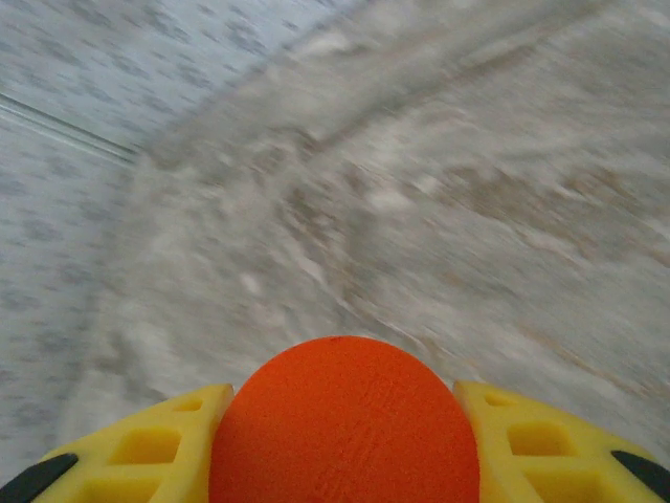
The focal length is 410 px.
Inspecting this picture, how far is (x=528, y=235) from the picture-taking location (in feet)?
0.682

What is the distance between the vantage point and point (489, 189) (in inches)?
9.06

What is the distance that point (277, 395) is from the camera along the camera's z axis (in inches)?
2.94

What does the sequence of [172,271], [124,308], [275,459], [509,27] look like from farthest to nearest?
[124,308] → [172,271] → [509,27] → [275,459]

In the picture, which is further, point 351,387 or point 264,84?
point 264,84

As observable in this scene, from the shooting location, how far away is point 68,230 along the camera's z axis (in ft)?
2.299

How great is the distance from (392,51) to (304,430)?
317 millimetres

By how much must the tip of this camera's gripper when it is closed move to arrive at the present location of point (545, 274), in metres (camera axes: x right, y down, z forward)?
(0.100, -0.025, 0.104)

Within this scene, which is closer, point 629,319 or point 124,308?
point 629,319

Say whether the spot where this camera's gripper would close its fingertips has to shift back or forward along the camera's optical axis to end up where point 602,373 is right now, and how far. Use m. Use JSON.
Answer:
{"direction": "forward", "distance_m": 0.077}

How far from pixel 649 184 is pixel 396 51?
21.0 cm

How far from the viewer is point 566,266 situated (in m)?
0.191

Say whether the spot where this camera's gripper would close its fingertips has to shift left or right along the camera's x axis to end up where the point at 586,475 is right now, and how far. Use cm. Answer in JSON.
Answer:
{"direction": "right", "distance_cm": 3.4}

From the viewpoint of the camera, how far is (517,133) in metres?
0.227

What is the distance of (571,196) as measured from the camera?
19.9cm

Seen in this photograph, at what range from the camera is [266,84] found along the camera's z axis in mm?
454

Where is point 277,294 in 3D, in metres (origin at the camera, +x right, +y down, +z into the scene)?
(-0.048, 0.035, 0.338)

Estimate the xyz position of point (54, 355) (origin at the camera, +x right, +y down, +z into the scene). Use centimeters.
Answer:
(-46.8, 17.2, 67.2)

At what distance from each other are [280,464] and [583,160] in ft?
0.661

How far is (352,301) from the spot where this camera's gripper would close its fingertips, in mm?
186

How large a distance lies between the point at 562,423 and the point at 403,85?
0.915 ft

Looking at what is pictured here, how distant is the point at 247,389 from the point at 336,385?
1.7cm

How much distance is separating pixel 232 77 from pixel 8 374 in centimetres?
57.1

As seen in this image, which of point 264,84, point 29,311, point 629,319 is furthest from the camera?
point 29,311

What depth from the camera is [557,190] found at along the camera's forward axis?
0.204 m

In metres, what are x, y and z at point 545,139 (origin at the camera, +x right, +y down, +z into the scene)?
(0.111, -0.059, 0.215)

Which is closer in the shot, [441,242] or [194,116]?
[441,242]
